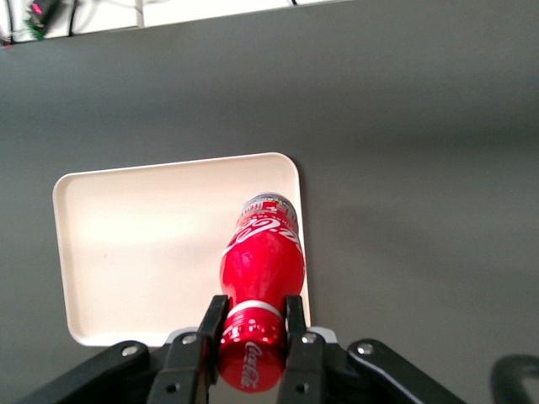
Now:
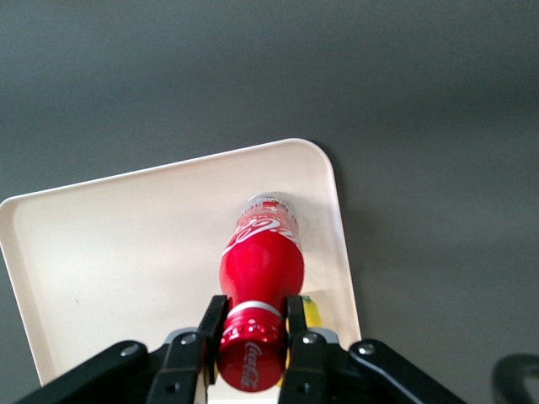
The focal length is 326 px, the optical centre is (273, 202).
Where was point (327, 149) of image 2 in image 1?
[297, 164]
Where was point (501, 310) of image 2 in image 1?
[401, 283]
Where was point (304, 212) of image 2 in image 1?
hidden
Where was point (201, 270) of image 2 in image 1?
[200, 240]
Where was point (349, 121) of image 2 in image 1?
[311, 147]
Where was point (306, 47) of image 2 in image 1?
[288, 96]
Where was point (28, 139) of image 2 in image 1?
[86, 135]
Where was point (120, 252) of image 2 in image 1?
[142, 223]
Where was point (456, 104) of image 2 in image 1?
[380, 144]
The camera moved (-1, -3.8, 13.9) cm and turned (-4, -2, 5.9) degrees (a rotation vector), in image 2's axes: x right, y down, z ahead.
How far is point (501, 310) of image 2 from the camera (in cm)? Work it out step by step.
Match in image 1: (401, 283)
Lens distortion: small
Without the rotation = (401, 283) rotated by (4, 2, -5.9) degrees = (419, 246)
Shift in x = 419 - 501 = -82 px
Pixels from centre = 419 - 273 = 146 px
Depth = (focal length * move right - pixels from centre * move ahead) / shift = (326 * (-1) - 146 * 13.9) / (-82) = (-326 - 2029.4) / (-82) = -2355.4 / (-82) = 28.7 cm
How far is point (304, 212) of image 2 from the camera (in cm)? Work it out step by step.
Match in image 1: hidden, so can't triangulate
Depth by eye: about 30.2 cm
